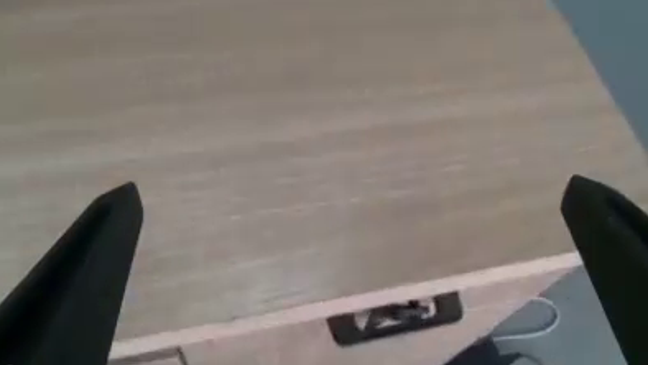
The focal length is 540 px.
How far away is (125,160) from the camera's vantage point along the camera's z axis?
35.0 centimetres

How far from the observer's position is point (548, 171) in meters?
0.384

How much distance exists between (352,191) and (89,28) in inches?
9.32

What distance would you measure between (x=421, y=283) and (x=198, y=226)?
0.143 meters

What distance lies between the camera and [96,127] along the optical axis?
36.0cm

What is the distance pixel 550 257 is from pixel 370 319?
134 mm

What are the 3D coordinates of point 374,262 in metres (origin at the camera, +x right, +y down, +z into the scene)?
(0.031, 0.050, 0.330)

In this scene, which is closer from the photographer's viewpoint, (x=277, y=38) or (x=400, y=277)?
(x=400, y=277)

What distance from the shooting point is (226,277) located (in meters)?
0.317

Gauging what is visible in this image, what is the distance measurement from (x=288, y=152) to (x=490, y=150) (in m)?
0.144

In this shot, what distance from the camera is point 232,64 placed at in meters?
0.408

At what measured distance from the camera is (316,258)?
32.9 centimetres

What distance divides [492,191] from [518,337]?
83.9 centimetres

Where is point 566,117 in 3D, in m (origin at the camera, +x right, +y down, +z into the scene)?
(0.184, -0.049, 0.415)

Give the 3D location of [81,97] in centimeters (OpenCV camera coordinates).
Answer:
(-16.9, -5.9, 37.2)

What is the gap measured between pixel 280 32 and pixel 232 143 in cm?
11.7

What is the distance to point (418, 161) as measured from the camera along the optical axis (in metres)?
0.376

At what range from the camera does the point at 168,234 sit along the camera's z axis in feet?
1.073

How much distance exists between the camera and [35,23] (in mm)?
402
